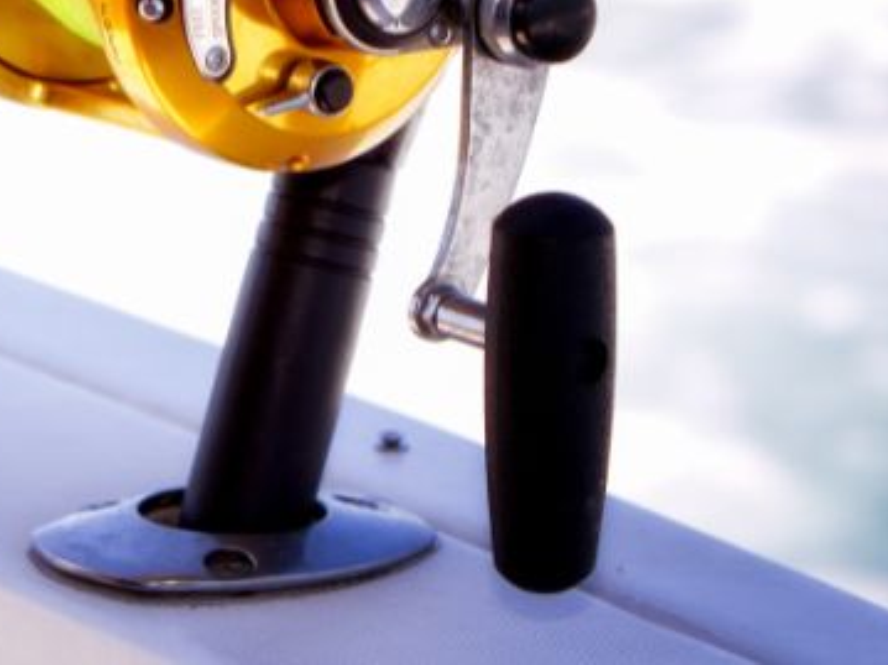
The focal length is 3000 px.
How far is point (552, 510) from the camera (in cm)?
66.1
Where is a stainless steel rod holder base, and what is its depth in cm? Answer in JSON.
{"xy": [228, 554], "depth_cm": 73.9}
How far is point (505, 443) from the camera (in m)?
0.67
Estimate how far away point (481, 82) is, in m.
0.69
